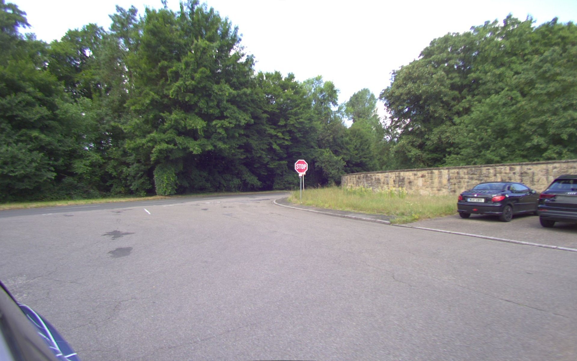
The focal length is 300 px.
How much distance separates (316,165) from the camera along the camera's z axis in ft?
184

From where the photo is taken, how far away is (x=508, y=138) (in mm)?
25041

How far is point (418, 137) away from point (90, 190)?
37.8 metres

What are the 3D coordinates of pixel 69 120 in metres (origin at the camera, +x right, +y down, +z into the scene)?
(-19.60, -5.22, 27.41)

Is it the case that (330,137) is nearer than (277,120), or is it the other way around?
(277,120)

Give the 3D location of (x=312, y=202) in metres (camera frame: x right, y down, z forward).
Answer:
(1.73, 1.35, 18.39)

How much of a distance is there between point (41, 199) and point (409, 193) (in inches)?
1193

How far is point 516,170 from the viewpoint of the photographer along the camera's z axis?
16.2 metres

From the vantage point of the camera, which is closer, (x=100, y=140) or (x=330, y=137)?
(x=100, y=140)

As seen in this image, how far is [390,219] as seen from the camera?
11190 mm

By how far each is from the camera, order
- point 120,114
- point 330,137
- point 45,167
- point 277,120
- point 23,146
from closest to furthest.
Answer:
1. point 23,146
2. point 45,167
3. point 120,114
4. point 277,120
5. point 330,137

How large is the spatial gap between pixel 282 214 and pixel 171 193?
1805cm

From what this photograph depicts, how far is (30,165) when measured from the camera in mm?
23151

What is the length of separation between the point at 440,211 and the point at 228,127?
68.1ft

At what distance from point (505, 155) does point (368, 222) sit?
20.5 meters

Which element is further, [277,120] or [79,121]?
[277,120]

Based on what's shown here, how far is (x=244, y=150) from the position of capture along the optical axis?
124ft

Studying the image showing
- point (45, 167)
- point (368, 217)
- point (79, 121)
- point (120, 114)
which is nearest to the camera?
point (368, 217)

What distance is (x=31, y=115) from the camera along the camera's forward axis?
22.9 meters

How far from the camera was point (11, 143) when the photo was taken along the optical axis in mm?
21910

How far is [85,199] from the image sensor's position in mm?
27720

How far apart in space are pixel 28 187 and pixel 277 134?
85.4 ft

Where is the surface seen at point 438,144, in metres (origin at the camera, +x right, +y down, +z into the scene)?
(18.35, -4.02, 35.62)
